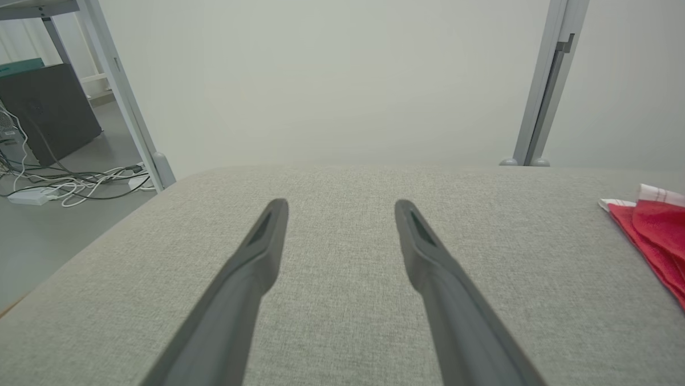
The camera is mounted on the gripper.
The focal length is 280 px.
Query: From the camera's point of view, which is nearer: the point at (303, 241) or the point at (211, 52)?
Result: The point at (303, 241).
Query: Is the separation between the point at (491, 172) and the camera under 71cm?
Result: Yes.
Query: If I'm looking through this camera, how far away is the point at (110, 142)? I need it in cm. A rough figure will do.
Result: Approximately 169cm.
Query: need distance the point at (490, 230) to the point at (117, 368)
I need it in cm. A rough figure will do.
Result: Approximately 30cm.
Query: Let me know the depth of the point at (490, 230). I need it in cm. A rough figure will do.
Result: Approximately 25cm.
